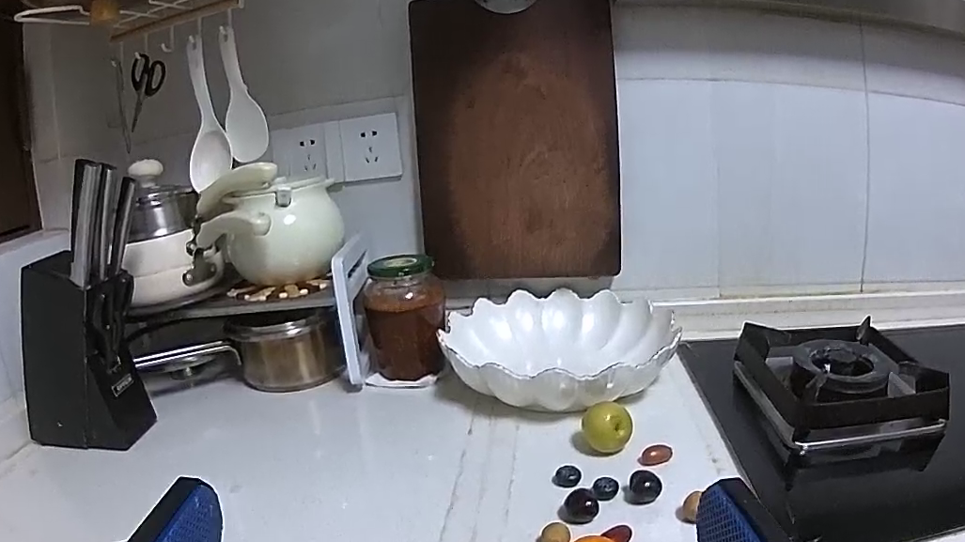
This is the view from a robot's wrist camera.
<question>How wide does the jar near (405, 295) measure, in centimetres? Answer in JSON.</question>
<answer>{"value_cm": 9.4}</answer>
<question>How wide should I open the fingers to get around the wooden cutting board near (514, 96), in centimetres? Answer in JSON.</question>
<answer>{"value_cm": 26.4}</answer>
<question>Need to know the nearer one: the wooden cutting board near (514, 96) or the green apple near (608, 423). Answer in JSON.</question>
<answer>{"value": "green apple"}</answer>
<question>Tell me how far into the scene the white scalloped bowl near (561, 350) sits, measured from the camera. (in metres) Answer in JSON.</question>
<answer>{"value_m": 0.755}</answer>
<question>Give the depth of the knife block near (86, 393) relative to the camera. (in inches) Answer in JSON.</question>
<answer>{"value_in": 21.9}</answer>
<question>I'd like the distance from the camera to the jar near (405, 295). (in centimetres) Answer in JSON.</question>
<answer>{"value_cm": 68.6}</answer>
